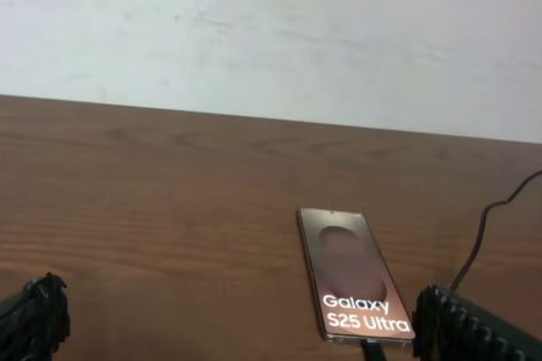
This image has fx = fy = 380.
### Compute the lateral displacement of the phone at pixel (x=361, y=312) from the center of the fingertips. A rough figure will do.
Right 0.10 m.

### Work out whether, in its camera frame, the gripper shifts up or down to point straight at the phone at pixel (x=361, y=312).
Down.

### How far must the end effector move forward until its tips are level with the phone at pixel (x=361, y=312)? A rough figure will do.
0.15 m.

